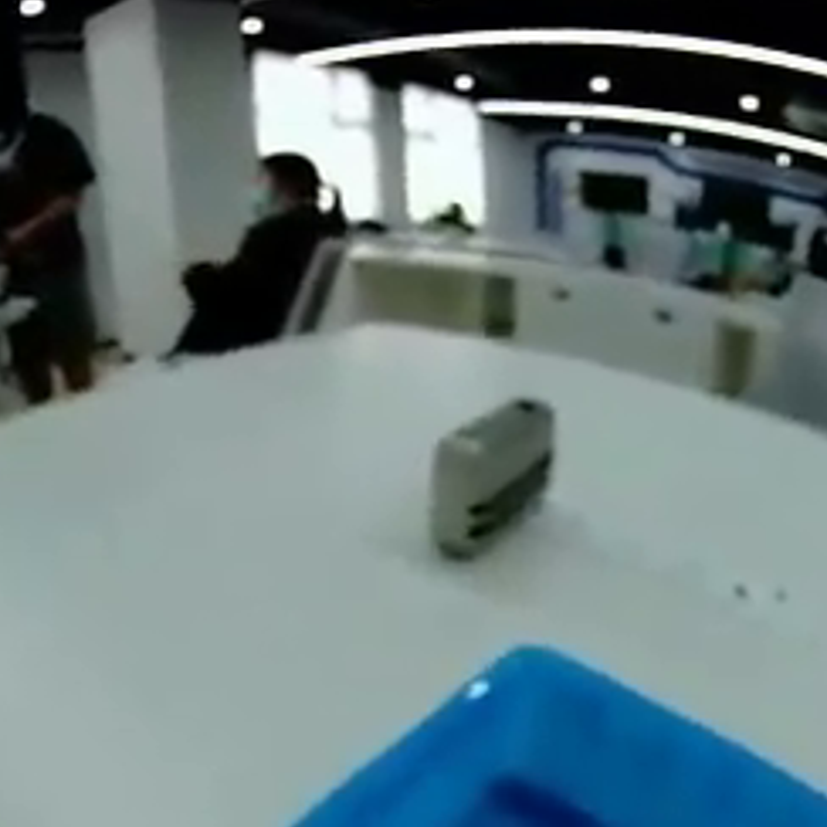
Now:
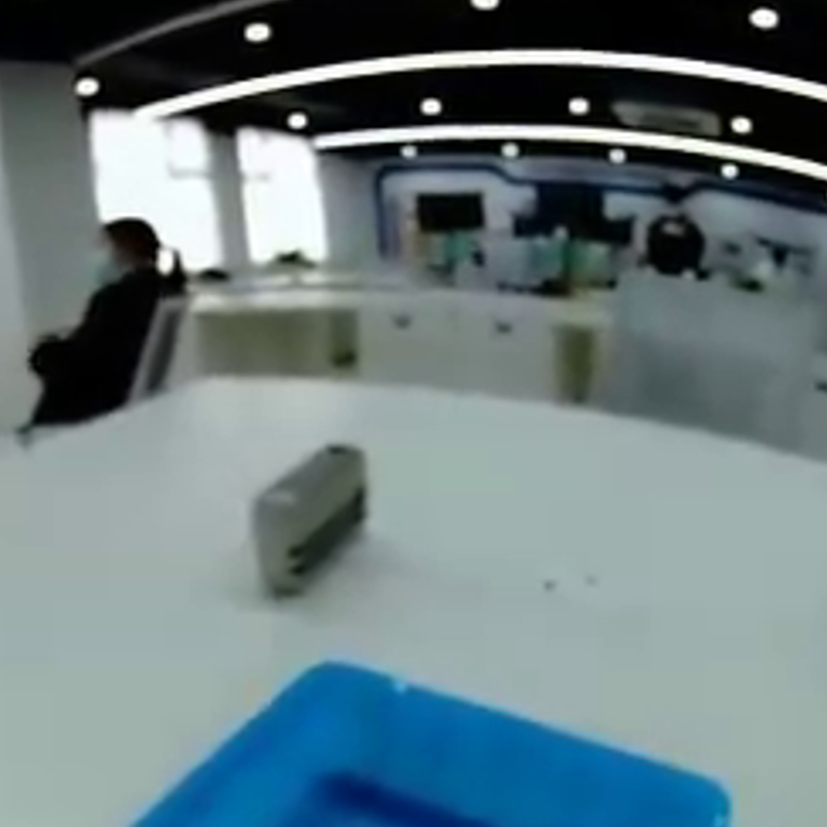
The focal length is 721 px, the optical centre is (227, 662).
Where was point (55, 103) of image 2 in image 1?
[218, 39]
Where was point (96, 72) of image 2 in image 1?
[261, 13]
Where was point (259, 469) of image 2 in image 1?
[427, 420]
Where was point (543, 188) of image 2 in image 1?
[709, 181]
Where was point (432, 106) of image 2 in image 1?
[600, 84]
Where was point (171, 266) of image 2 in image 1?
[331, 205]
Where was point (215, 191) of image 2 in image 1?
[376, 144]
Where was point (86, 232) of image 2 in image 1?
[244, 166]
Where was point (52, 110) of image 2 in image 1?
[215, 45]
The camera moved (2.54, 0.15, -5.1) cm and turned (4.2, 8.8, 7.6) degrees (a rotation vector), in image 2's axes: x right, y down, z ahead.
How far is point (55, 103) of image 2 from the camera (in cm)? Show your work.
Same point in image 1: (218, 39)
Lens distortion: too large to triangulate
Depth by eye ≈ 296.4 cm
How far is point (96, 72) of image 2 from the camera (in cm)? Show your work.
Same point in image 1: (261, 13)
Lens distortion: too large to triangulate
Depth by eye ≈ 328.8 cm
